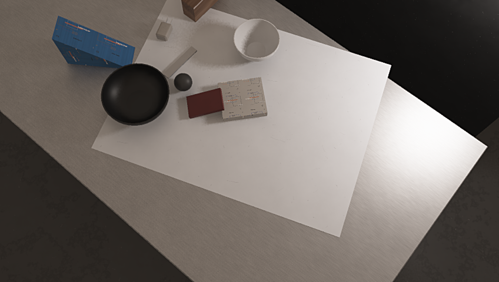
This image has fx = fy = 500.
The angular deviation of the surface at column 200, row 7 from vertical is 0°.
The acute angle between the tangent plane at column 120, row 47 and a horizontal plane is 36°.
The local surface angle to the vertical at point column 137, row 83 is 57°.
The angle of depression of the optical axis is 69°.
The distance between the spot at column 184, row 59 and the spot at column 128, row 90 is 6.0 inches.
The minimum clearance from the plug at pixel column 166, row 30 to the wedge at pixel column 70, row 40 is 2.3 inches.
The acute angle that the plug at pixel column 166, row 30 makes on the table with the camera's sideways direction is 71°.
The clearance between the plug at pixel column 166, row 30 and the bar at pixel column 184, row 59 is 2.2 inches.
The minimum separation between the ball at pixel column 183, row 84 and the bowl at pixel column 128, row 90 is 0.7 inches.
